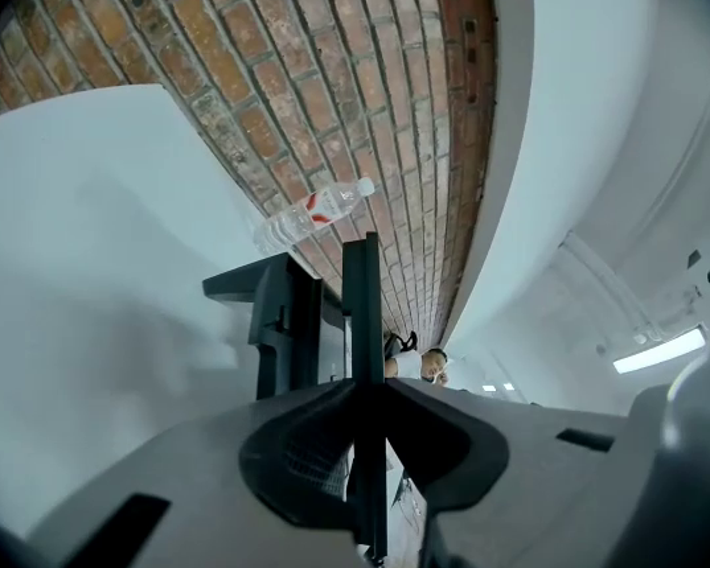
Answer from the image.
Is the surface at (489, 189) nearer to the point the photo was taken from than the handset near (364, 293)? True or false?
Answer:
False
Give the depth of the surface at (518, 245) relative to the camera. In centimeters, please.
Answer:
87.5 cm
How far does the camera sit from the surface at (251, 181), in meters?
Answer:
0.375 m
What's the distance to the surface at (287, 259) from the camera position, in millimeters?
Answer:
139 mm
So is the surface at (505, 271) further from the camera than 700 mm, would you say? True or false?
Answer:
True
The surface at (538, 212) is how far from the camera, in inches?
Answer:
27.3 in
